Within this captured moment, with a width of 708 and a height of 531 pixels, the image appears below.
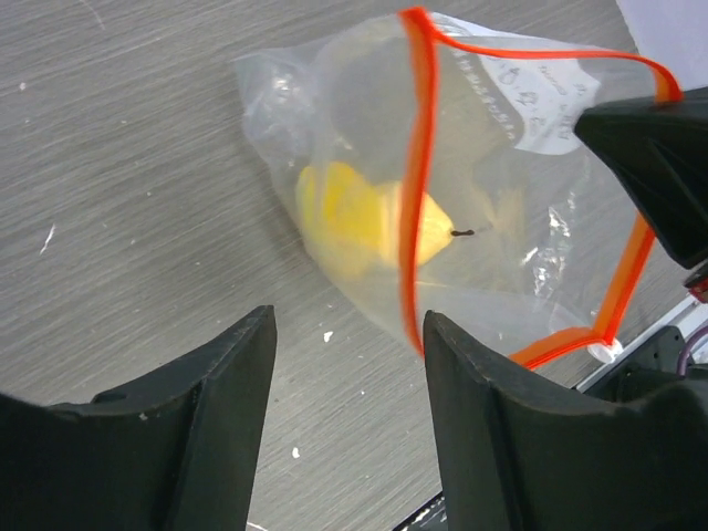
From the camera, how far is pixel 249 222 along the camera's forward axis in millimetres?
385

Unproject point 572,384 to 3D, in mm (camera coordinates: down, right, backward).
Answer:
(129, 242, -477)

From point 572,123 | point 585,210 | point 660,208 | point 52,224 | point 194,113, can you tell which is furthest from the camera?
point 585,210

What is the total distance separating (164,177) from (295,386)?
214mm

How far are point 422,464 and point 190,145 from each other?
36.5 cm

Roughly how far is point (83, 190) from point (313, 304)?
21.2 centimetres

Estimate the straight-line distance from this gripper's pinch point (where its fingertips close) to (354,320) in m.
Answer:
0.261

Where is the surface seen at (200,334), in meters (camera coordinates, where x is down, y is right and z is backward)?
(0.057, -0.130, -0.368)

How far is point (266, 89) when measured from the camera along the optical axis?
0.396 meters

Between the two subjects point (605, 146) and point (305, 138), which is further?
point (305, 138)

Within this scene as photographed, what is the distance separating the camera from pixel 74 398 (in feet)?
1.109

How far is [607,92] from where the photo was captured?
191 millimetres

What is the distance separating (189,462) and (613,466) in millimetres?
62

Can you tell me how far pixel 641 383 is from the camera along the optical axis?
46.5 cm

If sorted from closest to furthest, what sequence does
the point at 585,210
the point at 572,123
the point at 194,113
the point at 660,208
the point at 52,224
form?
the point at 660,208, the point at 572,123, the point at 52,224, the point at 194,113, the point at 585,210

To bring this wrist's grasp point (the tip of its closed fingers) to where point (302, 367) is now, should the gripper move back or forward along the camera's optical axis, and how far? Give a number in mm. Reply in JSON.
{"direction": "forward", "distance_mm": 242}

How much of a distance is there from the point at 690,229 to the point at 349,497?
13.69 inches

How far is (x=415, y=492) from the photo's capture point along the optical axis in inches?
16.39

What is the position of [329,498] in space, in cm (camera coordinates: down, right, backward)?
(21.0, -2.3, -39.2)

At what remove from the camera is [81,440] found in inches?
1.88

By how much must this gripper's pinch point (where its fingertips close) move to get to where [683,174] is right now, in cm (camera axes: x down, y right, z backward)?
(-5.3, 12.9, -1.6)

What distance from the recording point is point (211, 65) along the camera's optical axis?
15.09 inches

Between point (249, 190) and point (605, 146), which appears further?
point (249, 190)

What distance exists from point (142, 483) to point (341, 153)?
368 mm

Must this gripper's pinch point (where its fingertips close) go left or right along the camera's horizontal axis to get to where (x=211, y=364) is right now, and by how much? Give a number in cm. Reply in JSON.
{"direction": "left", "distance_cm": 2.8}

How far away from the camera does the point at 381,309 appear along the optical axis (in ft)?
1.327

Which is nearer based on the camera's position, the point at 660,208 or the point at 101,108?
the point at 660,208
